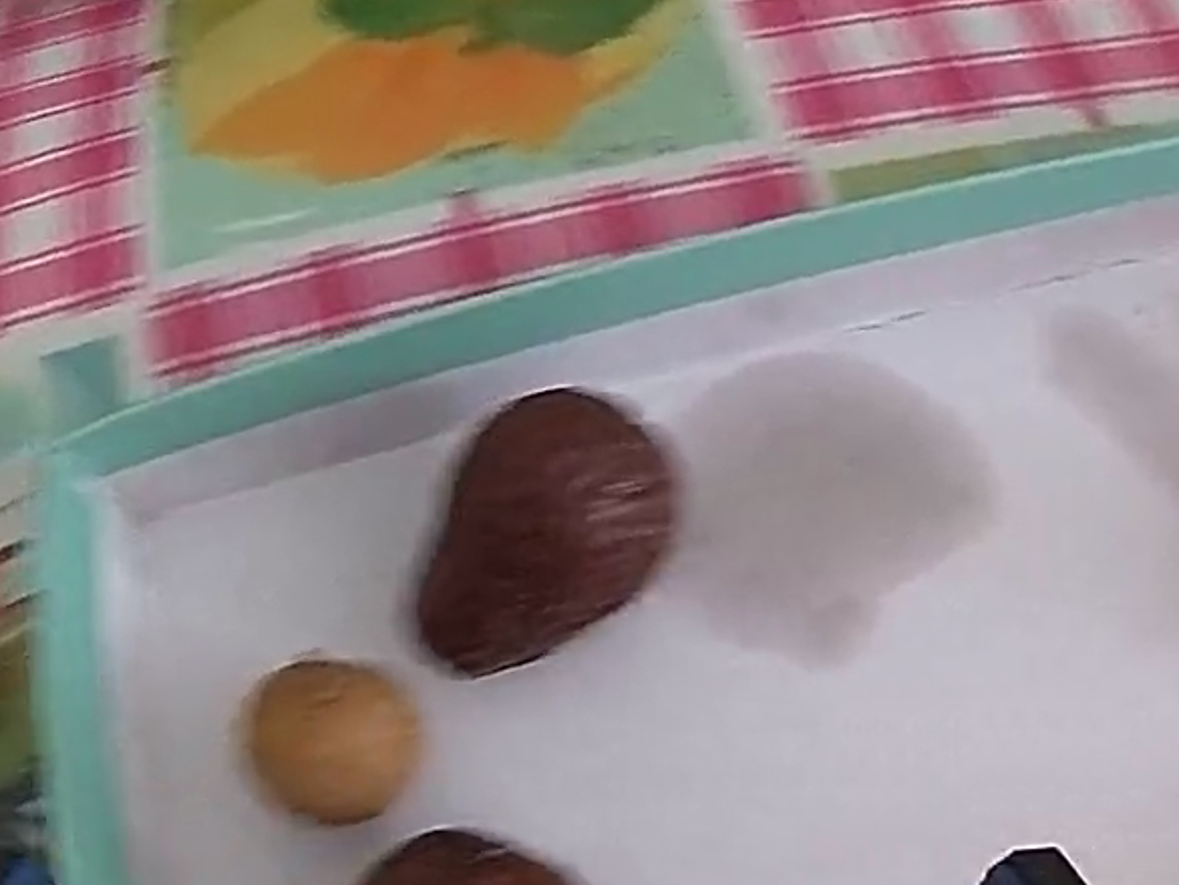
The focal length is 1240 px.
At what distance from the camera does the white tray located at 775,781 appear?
17.7 cm.
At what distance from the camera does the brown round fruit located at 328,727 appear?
16.5 cm.
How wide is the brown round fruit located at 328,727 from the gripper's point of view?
2.5 cm.
